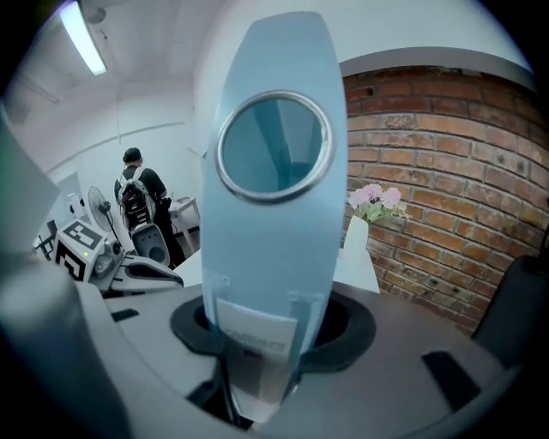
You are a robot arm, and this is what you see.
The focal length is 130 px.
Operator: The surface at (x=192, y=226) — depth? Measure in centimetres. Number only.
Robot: 235.7
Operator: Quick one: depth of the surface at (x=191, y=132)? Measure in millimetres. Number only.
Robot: 1855
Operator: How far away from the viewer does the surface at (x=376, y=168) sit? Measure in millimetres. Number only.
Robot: 372
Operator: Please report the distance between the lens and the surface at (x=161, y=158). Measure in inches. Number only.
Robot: 66.6
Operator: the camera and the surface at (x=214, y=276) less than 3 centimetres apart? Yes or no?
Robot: No
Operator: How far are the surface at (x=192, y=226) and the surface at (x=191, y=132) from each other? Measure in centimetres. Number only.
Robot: 180.6
